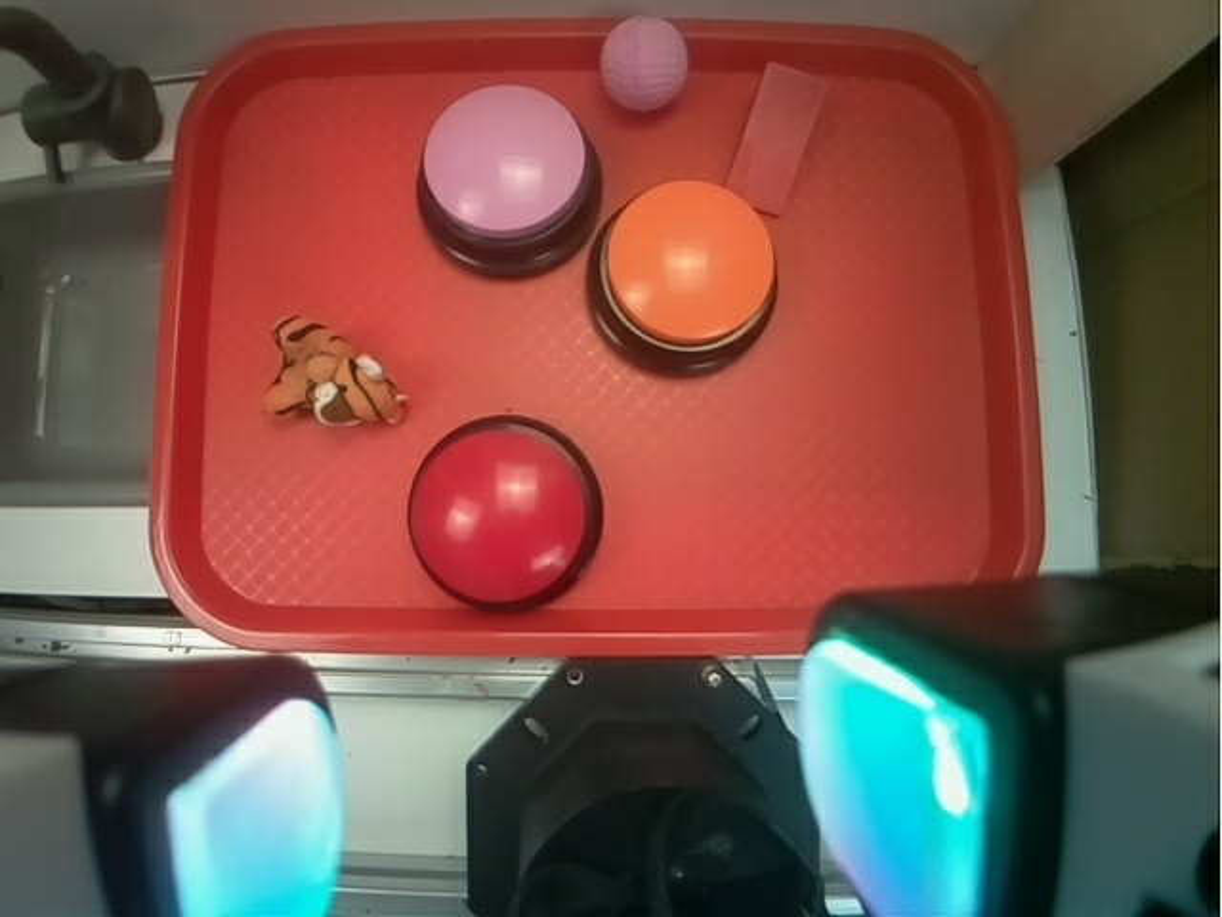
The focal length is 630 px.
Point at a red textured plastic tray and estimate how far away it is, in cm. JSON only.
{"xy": [879, 461], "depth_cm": 28.9}
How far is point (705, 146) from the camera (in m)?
0.30
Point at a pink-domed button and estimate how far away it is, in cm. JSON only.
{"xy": [506, 176], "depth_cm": 26.3}
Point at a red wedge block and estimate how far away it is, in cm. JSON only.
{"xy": [778, 140], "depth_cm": 28.8}
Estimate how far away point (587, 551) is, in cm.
26.8
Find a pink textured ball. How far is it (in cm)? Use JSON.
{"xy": [644, 63], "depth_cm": 27.3}
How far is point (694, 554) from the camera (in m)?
0.29
